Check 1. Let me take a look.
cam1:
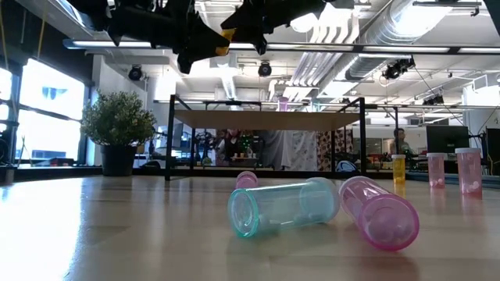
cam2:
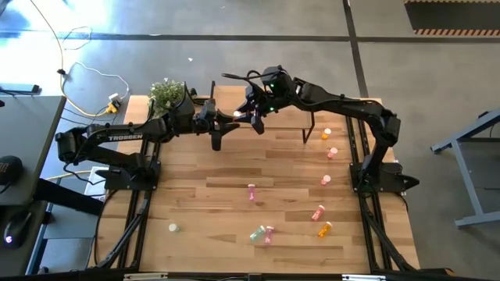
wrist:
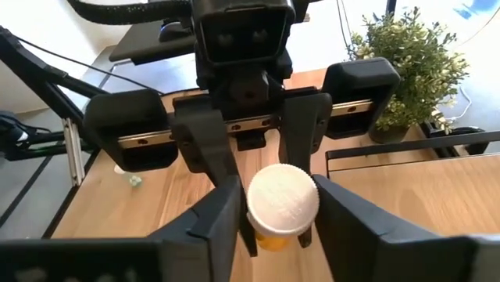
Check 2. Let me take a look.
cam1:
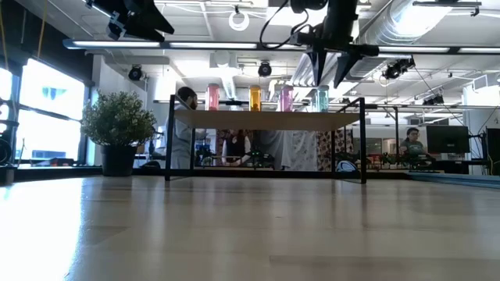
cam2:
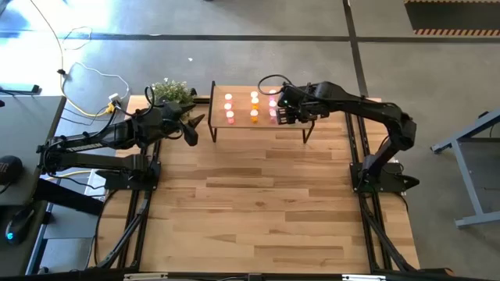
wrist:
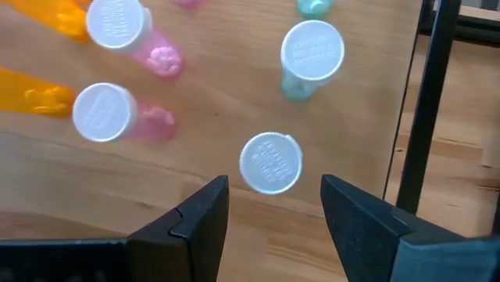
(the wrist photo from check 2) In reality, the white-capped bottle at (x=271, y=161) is 2.4 centimetres wide.
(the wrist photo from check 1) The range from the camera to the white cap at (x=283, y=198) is 9.0 centimetres.
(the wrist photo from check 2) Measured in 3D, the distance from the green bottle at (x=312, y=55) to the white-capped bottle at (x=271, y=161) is 4.8 centimetres.
